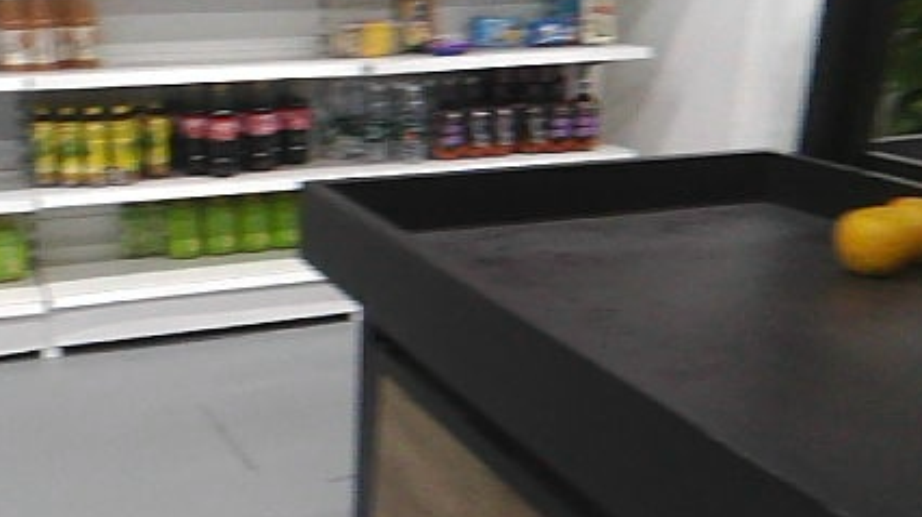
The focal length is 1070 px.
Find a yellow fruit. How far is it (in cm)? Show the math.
Pixel: (875, 236)
Edge pixels: (876, 206), (876, 275)
Apparent size = 275 − 206 = 69 px
True size ≈ 7.8 cm
Distance from the camera = focal length × true size / apparent size = 1070 × 7.8 / 69 = 121.0 cm
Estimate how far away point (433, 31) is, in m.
3.245
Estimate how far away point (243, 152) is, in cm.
304.7
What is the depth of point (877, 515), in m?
0.566
